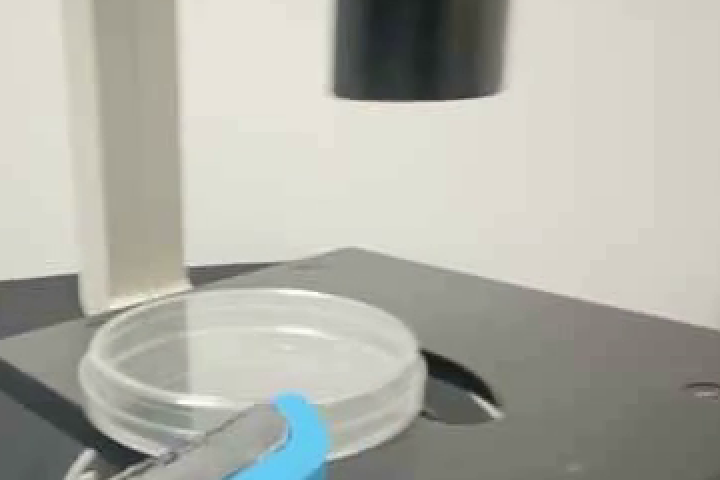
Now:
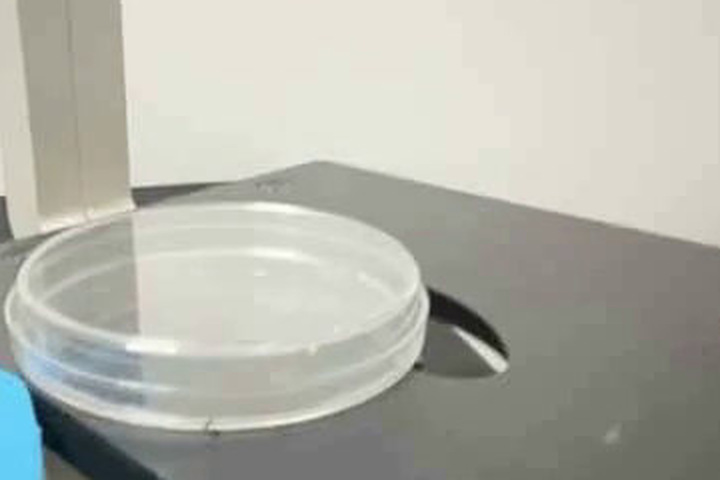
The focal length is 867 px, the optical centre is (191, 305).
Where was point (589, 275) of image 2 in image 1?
[574, 347]
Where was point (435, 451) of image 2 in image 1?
[436, 477]
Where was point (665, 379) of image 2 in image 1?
[625, 427]
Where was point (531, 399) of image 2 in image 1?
[515, 441]
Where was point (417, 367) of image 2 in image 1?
[424, 417]
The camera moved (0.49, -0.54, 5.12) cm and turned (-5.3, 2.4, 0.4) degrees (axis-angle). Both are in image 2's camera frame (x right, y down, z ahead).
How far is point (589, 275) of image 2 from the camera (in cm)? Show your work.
In image 1: (574, 347)
Lens distortion: small
Corrected for the turn = (574, 347) rotated by (5.3, -2.4, -0.4) degrees = (531, 264)
Shift in x = 531 - 589 = -58 px
Pixels from centre = 531 - 191 = 340 px
Depth = (focal length * move right - pixels from centre * move ahead) / shift = (867 * 0.49 - 340 * 5.12) / (-58) = (424.83 - 1740.8) / (-58) = -1315.97 / (-58) = 22.7 cm
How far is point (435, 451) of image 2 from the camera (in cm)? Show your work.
In image 1: (436, 477)
Lens distortion: small
Corrected for the turn = (436, 477) rotated by (5.3, -2.4, -0.4) degrees = (395, 392)
Shift in y = 392 - 451 = -59 px
Pixels from centre = 392 - 305 = 87 px
Depth = (focal length * move down - pixels from centre * move ahead) / shift = (867 * (-0.54) - 87 * 5.12) / (-59) = (-468.18 - 445.44) / (-59) = -913.62 / (-59) = 15.5 cm
